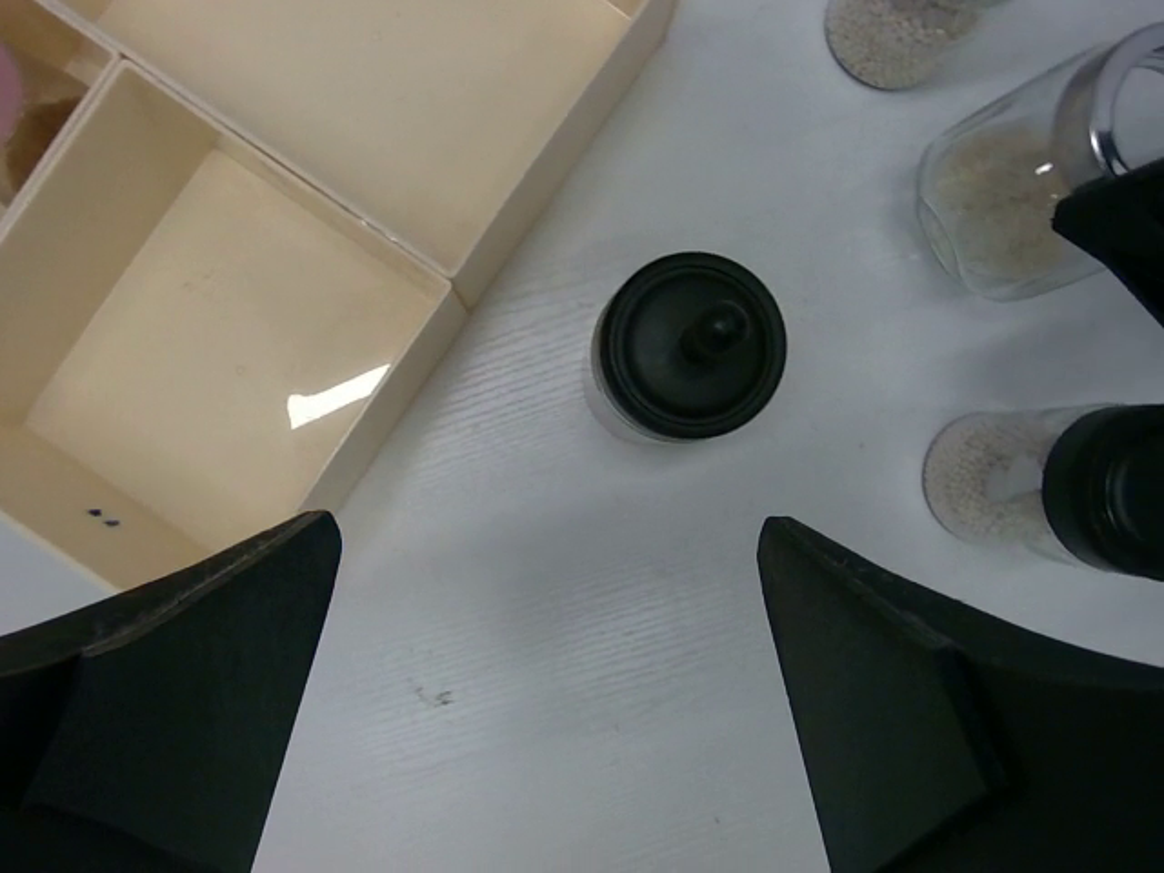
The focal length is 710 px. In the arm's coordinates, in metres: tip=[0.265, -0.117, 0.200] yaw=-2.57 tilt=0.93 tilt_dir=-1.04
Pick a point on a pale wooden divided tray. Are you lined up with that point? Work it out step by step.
Pale wooden divided tray: pixel (275, 271)
Spot straight below the gripper: (541, 503)
Gap right in the image ≈ -0.124 m
Gap up in the image ≈ 0.107 m
Image right, in the arm's axes = (cos(yaw), sin(yaw)) = (cos(-2.57), sin(-2.57)) = (-0.841, -0.541)
Image up, in the arm's axes = (-sin(yaw), cos(yaw)) = (0.541, -0.841)
Move = gap right × image right + gap up × image up = -0.124 × (-0.841, -0.541) + 0.107 × (0.541, -0.841) = (0.162, -0.023) m
Goal = tip + move = (0.265, -0.117) + (0.162, -0.023) = (0.427, -0.140) m
Distance to move = √(0.162² + (-0.023)²) = 0.164 m
Lined up (within 0.02 m)? 0.164 ≥ 0.02, so no
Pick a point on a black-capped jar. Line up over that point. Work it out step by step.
Black-capped jar: pixel (692, 344)
Spot straight below the gripper: (541, 503)
Gap right in the image ≈ 0.044 m
Gap up in the image ≈ 0.050 m
Image right, in the arm's axes = (cos(yaw), sin(yaw)) = (cos(-2.57), sin(-2.57)) = (-0.841, -0.541)
Image up, in the arm's axes = (-sin(yaw), cos(yaw)) = (0.541, -0.841)
Move = gap right × image right + gap up × image up = 0.044 × (-0.841, -0.541) + 0.050 × (0.541, -0.841) = (-0.010, -0.066) m
Goal = tip + move = (0.265, -0.117) + (-0.010, -0.066) = (0.255, -0.183) m
Distance to move = √((-0.010)² + (-0.066)²) = 0.067 m
Lined up already (within 0.02 m)? 0.067 ≥ 0.02, so no
